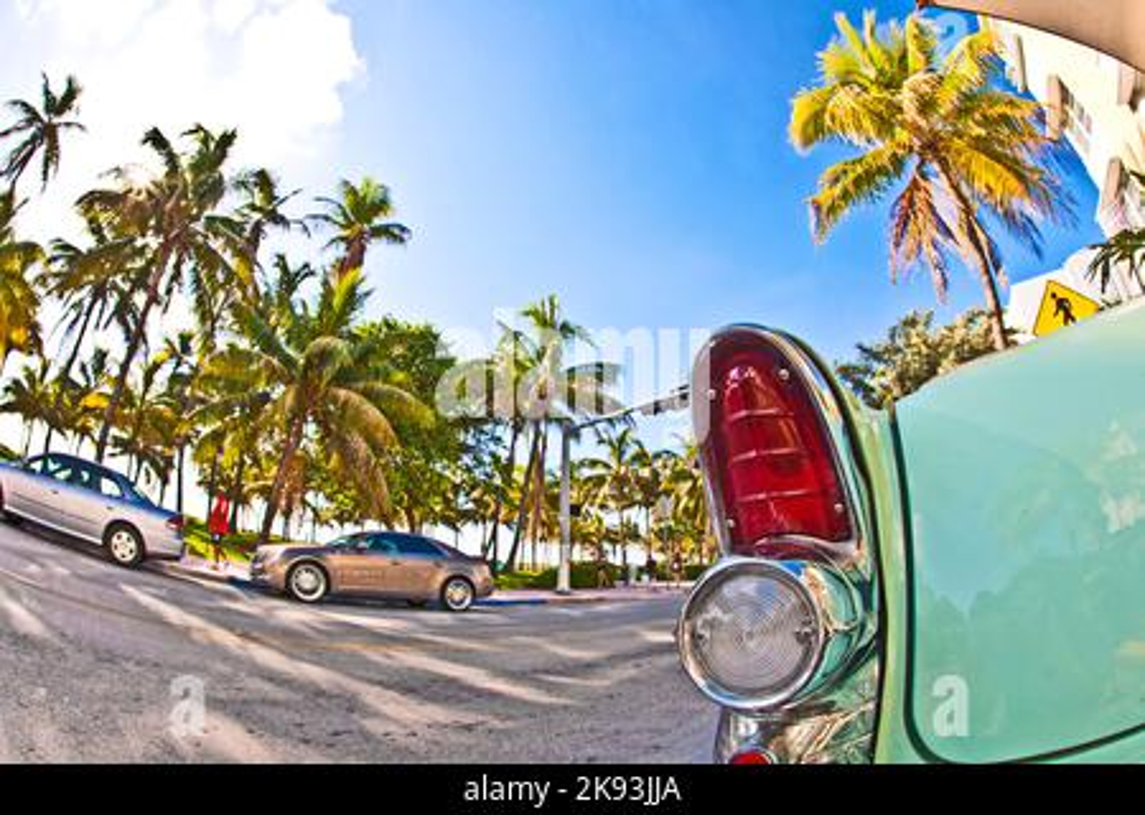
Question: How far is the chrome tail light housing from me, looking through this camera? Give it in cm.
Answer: 67.5 centimeters.

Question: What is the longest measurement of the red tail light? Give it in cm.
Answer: 20.8 centimeters.

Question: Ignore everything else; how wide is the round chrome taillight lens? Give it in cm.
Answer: 12.0 centimeters.

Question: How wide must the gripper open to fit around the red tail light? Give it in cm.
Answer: 11.2 centimeters.

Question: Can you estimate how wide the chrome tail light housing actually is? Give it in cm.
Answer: 15.2 centimeters.

